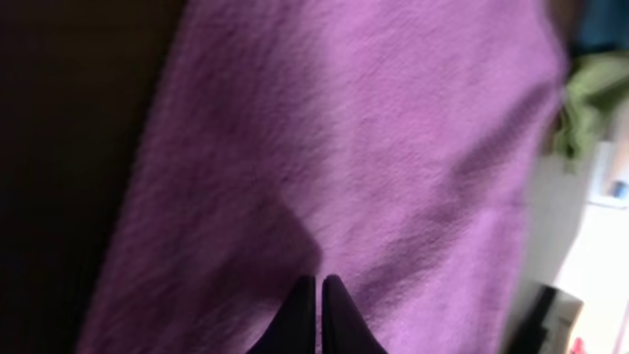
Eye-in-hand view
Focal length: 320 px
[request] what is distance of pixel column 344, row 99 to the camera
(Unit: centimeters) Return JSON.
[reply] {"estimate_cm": 11.2}
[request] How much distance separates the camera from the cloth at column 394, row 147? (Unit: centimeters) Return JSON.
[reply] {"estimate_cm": 13.9}
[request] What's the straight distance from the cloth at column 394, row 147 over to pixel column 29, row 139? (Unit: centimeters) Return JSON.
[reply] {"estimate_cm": 11.9}
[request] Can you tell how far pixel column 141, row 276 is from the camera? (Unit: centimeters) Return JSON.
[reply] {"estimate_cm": 7.5}
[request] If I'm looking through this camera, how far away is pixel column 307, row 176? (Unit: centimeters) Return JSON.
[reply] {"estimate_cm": 10.6}
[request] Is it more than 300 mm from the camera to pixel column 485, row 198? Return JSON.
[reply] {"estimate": false}
